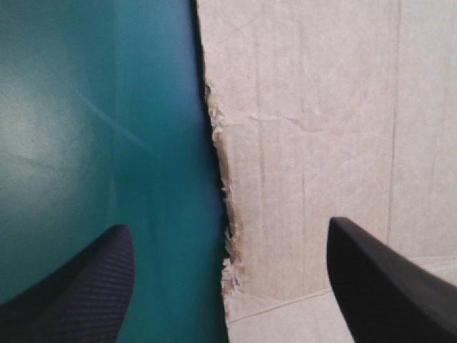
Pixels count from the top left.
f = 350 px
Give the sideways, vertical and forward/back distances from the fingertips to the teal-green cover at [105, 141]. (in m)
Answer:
You'd move 0.056 m left, 0.020 m up and 0.053 m forward.
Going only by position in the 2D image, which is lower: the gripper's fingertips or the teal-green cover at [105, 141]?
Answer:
In the 2D image, the gripper's fingertips appear lower than the teal-green cover at [105, 141].
